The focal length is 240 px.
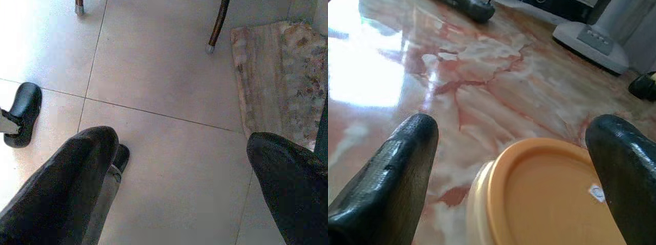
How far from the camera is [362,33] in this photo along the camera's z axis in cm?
30.6

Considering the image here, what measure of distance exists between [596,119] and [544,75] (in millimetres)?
362

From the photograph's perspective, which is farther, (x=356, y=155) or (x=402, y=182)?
(x=356, y=155)

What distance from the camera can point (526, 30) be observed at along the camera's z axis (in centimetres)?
64.7

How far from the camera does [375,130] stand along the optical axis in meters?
0.199

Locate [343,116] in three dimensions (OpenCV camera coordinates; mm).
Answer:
(-121, -5, 197)

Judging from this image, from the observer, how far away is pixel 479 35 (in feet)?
1.546

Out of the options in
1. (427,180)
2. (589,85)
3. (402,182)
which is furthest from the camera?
(589,85)

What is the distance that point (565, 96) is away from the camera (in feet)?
1.343

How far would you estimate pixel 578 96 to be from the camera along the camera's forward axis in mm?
431

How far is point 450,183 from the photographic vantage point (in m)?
0.192

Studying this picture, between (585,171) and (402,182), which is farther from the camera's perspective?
(585,171)

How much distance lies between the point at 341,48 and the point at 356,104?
0.313 feet

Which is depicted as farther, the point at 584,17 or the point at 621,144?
the point at 584,17

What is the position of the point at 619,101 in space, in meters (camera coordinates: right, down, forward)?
(0.275, -0.046, 0.506)

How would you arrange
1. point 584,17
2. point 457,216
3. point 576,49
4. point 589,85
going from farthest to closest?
point 584,17 > point 576,49 > point 589,85 > point 457,216

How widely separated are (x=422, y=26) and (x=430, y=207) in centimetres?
32.5

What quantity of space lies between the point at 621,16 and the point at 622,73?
0.664 feet

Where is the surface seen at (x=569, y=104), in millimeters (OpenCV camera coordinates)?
(126, -29, 387)

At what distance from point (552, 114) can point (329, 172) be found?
269 millimetres

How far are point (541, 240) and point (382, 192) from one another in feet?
0.308

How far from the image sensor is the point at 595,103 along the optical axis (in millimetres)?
438

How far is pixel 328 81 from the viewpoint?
0.721 ft
